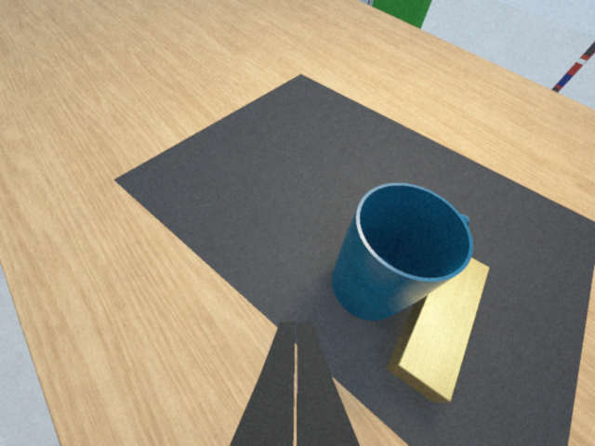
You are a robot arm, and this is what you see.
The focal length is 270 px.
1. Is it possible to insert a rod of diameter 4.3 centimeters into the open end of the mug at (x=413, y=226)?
Yes
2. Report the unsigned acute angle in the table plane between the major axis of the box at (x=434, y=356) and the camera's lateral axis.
55°
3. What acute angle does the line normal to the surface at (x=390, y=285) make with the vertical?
90°
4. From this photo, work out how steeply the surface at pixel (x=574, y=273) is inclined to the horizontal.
0°
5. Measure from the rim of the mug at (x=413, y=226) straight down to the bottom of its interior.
11.7 centimeters
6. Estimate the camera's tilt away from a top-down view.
34°
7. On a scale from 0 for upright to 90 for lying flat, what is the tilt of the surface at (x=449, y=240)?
0°
